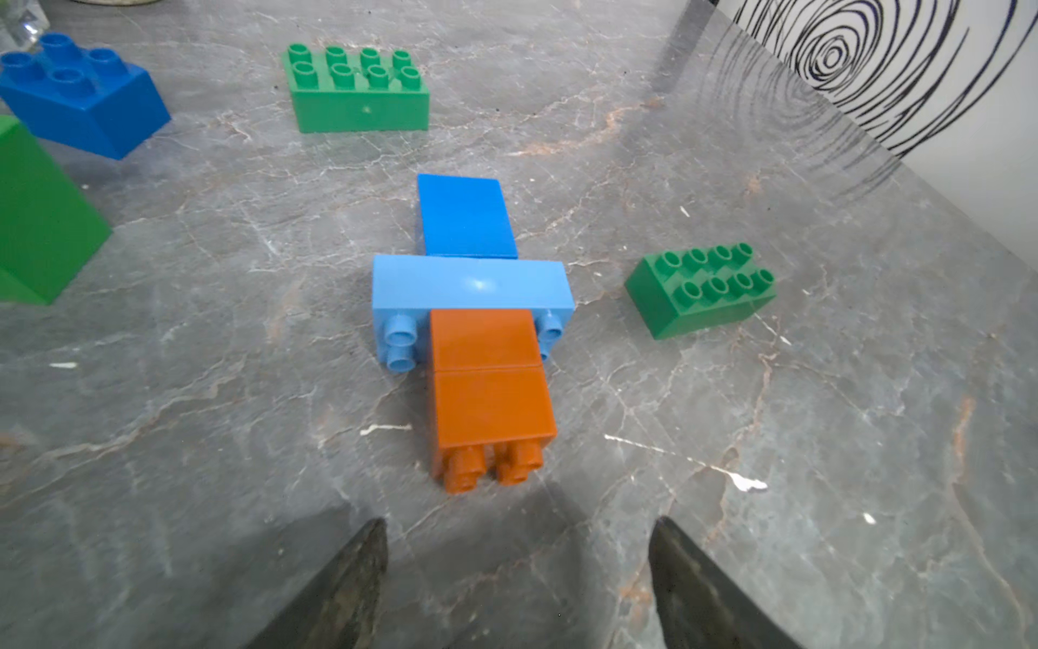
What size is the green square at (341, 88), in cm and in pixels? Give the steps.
True size ≈ 6.3 cm
Opposite edges: (289, 88), (427, 88)
Size in pixels = 427 - 289 = 138 px
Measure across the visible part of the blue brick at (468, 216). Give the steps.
True size ≈ 3.1 cm
Opposite edges: (421, 214), (508, 218)
Size in pixels = √((508 - 421)² + (218 - 214)²) = 87 px
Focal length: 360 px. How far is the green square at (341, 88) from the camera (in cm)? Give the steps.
Depth = focal length × true size / size in pixels = 360 × 6.3 / 138 = 16.4 cm
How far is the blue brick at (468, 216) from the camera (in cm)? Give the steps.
Depth = focal length × true size / size in pixels = 360 × 3.1 / 87 = 12.8 cm
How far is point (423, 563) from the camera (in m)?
0.10
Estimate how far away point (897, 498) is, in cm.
15.4
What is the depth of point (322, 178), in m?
0.17
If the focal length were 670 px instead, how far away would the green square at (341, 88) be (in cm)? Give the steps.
Depth = focal length × true size / size in pixels = 670 × 6.3 / 138 = 30.6 cm
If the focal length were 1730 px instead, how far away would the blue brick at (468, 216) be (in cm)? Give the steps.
Depth = focal length × true size / size in pixels = 1730 × 3.1 / 87 = 61.6 cm
